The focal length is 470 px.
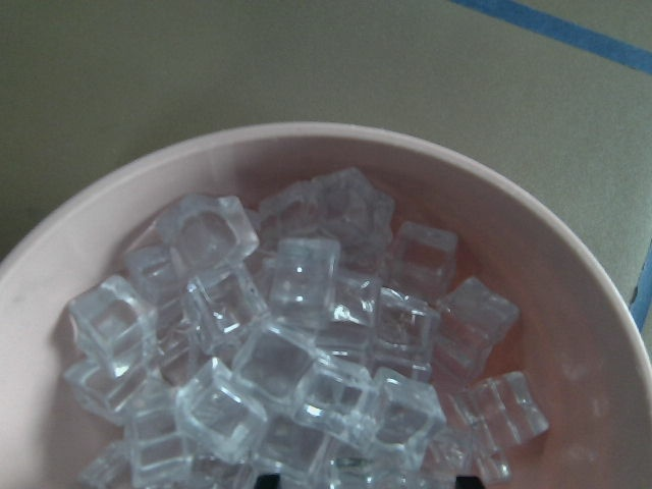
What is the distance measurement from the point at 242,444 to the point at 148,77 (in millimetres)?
160

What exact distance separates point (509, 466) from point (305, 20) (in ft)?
0.684

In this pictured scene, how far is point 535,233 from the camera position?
0.134 meters

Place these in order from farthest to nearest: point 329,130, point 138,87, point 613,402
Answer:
point 138,87
point 613,402
point 329,130

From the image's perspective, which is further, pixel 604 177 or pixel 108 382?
pixel 604 177

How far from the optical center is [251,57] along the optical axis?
8.42 inches

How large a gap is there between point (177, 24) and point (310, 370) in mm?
162

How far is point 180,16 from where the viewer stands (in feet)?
0.691

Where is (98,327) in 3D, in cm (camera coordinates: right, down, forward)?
(-7.6, 2.8, 15.7)

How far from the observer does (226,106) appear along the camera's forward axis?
0.214 meters

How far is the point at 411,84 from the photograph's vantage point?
220mm

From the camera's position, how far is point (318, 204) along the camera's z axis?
0.158 m

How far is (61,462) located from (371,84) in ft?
0.646

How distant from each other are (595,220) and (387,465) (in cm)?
15.9

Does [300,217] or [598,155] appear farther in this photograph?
[598,155]

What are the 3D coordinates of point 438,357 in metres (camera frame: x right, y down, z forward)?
(0.042, 0.043, 0.176)

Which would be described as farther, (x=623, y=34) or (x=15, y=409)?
(x=623, y=34)

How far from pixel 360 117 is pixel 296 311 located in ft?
0.339

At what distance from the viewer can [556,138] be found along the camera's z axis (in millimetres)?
227

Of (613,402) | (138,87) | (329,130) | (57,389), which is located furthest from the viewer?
(138,87)

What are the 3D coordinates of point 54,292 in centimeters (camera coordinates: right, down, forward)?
(-8.2, 1.5, 14.1)

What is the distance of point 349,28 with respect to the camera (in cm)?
21.7

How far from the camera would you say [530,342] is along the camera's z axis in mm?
174
